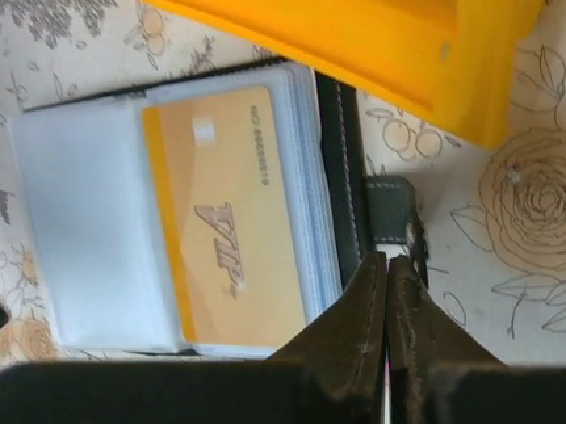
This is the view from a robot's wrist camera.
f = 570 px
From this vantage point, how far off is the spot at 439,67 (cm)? I'd estimate 11.2 centimetres.
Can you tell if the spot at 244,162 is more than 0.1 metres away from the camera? Yep.
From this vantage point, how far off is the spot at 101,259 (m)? 0.241 metres, roughly.
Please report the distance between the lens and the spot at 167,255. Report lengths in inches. Maybe 8.6 inches.
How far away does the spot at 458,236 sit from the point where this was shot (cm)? The depth is 16.1 centimetres.
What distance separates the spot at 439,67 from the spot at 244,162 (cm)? Best guess: 8.9 centimetres.
